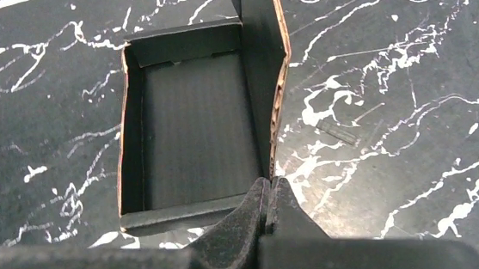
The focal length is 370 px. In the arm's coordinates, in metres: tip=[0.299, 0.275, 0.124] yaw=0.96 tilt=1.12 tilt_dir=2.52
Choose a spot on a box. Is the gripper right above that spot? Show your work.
Box: pixel (207, 68)
Spot straight below the gripper: (272, 205)
Error right in the image ≈ -0.046 m
Error up in the image ≈ 0.096 m
Image right, in the arm's axes = (cos(yaw), sin(yaw)) = (cos(0.96), sin(0.96)) = (0.574, 0.819)
Image up, in the arm's axes = (-sin(yaw), cos(yaw)) = (-0.819, 0.574)
Move = error right · image right + error up · image up = -0.046 · (0.574, 0.819) + 0.096 · (-0.819, 0.574) = (-0.105, 0.017) m
Goal = tip + move = (0.299, 0.275) + (-0.105, 0.017) = (0.194, 0.292) m
Length of the move = √((-0.105)² + 0.017²) = 0.106 m
Lined up (within 0.02 m)? 0.106 ≥ 0.02, so no
